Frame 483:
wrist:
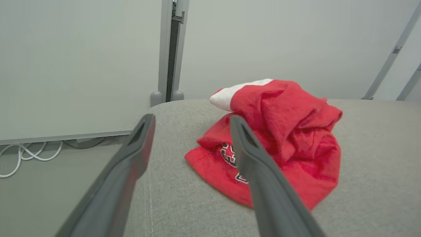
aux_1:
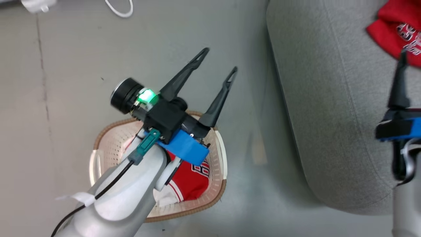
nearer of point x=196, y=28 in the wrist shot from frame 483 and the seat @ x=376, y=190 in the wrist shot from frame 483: The seat @ x=376, y=190 in the wrist shot from frame 483
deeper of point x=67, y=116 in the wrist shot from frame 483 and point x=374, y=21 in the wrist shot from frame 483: Point x=374, y=21 in the wrist shot from frame 483
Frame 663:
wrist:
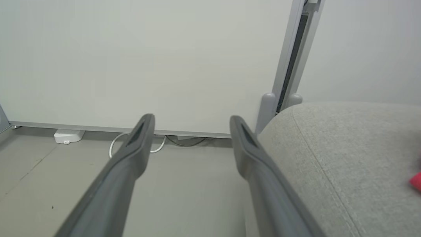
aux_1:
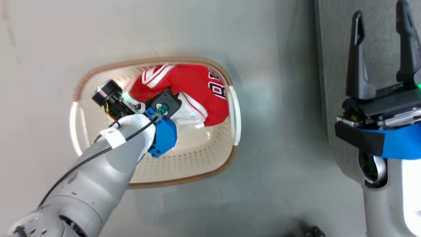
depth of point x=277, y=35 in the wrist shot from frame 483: 708mm
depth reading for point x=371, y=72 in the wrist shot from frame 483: 1028mm
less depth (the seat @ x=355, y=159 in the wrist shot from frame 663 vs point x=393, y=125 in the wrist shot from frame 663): The seat @ x=355, y=159 in the wrist shot from frame 663
